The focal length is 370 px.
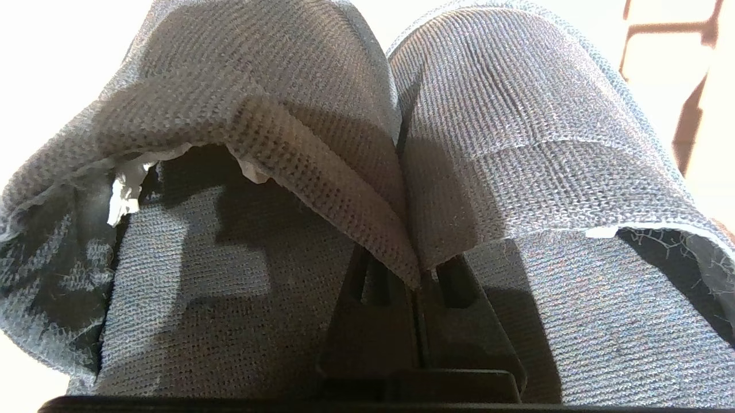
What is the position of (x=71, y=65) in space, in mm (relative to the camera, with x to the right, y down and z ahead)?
(-344, -169, 423)

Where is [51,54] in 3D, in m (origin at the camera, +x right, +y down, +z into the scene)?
(-0.361, -0.178, 0.416)

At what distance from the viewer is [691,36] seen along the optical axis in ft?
1.43

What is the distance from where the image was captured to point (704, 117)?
466 mm

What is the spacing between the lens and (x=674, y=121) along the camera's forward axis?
0.47 metres

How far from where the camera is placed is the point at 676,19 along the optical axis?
0.43 m

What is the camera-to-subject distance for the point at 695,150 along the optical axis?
1.573ft

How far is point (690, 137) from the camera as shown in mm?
473

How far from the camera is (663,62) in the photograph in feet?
1.46

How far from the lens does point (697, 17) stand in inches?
16.83

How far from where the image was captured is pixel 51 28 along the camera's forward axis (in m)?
0.41

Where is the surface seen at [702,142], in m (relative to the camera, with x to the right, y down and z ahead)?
(0.430, -0.090, 0.476)
